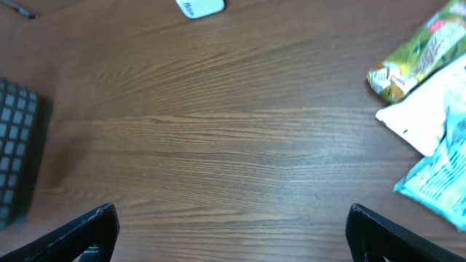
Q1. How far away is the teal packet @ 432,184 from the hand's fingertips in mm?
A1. roughly 273 millimeters

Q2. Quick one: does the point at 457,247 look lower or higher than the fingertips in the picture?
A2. lower

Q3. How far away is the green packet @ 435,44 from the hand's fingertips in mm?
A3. roughly 327 millimeters

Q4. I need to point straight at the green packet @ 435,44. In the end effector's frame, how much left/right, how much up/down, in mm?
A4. right by 238 millimeters and up by 48 millimeters

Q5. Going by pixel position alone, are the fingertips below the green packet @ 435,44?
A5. yes

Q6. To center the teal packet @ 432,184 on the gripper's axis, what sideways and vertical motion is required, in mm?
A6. right by 219 millimeters and down by 88 millimeters

